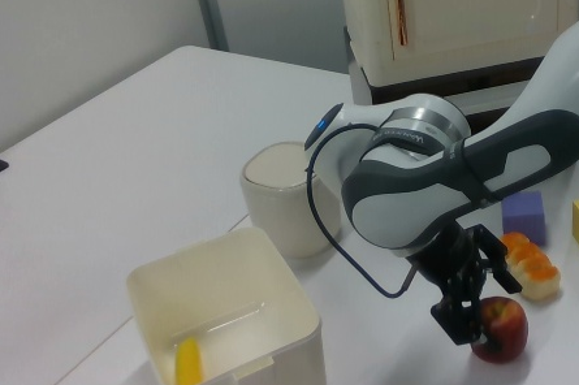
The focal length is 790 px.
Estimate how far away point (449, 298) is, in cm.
91.8
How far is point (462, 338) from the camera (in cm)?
91.9
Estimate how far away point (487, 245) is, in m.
0.997
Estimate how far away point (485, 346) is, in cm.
93.8
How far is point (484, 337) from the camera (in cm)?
93.5
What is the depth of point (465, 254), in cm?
91.2
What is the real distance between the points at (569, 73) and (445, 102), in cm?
18.8
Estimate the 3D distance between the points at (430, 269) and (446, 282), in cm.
2.6
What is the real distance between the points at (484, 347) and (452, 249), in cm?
13.4
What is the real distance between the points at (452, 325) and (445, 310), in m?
0.023
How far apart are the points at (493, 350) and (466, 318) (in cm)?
4.9
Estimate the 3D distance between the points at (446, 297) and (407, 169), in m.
0.248
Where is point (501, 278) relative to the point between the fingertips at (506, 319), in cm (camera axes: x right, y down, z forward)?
-0.4, -4.6, 2.2
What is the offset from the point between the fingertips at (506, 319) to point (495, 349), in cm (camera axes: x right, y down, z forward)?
-1.9, 2.6, -4.3
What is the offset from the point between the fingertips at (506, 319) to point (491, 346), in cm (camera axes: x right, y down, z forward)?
-2.4, 2.2, -4.6
